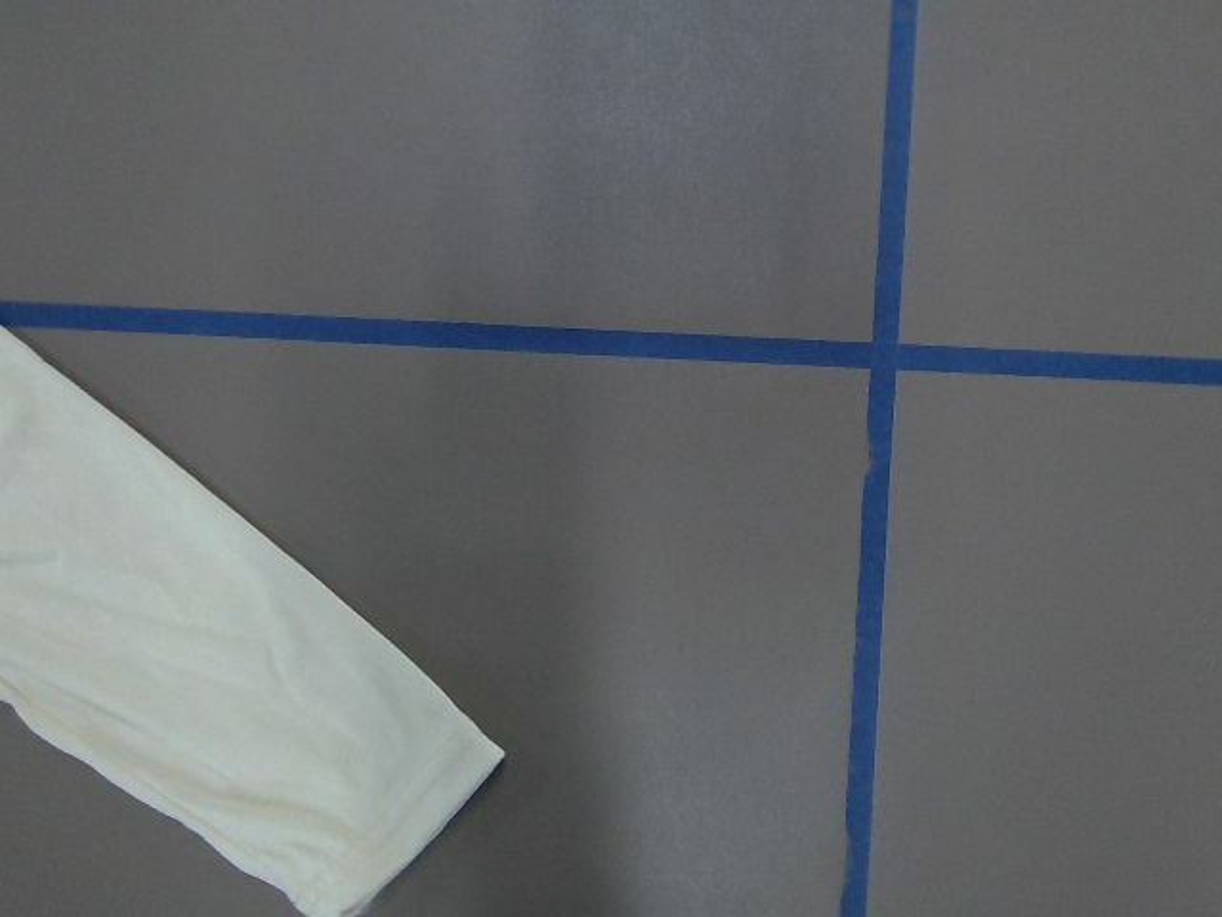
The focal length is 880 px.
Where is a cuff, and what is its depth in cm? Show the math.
Pixel: (424, 810)
Endpoints: (382, 811), (421, 851)
Size in pixels = √((421 − 382)² + (851 − 811)²) = 56 px
Real size ≈ 2.1 cm
Depth = focal length × real size ÷ size in pixels = 880 × 2.1 ÷ 56 = 33.0 cm
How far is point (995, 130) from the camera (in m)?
0.336
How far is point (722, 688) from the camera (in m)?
0.341
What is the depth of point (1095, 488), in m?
0.335
